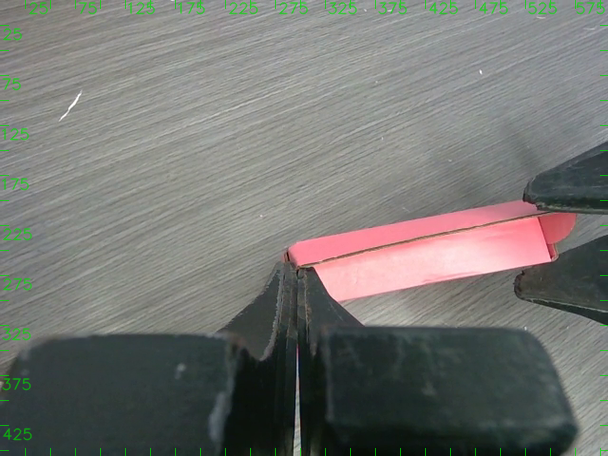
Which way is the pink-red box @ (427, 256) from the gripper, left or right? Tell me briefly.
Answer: Right.
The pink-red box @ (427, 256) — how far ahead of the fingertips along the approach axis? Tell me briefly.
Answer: Close to 0.9 cm.
